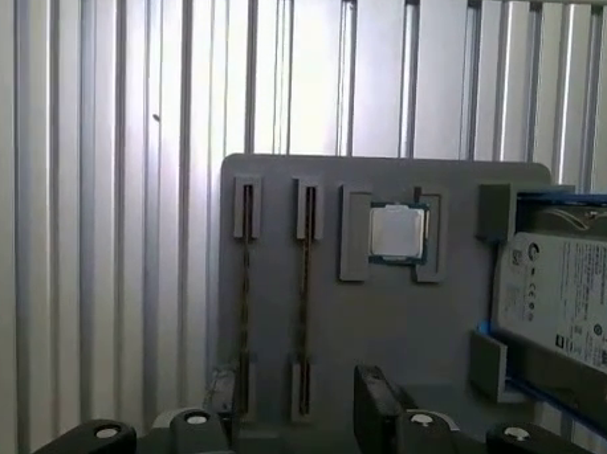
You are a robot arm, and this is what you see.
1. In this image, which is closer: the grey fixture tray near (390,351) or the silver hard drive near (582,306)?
The silver hard drive
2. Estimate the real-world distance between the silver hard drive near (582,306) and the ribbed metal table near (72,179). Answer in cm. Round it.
Approximately 29 centimetres
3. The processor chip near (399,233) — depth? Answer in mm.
Approximately 321 millimetres
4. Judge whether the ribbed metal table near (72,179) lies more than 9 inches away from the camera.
Yes
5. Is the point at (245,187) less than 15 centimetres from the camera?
No
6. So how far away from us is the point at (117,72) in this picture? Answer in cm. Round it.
Approximately 31 centimetres
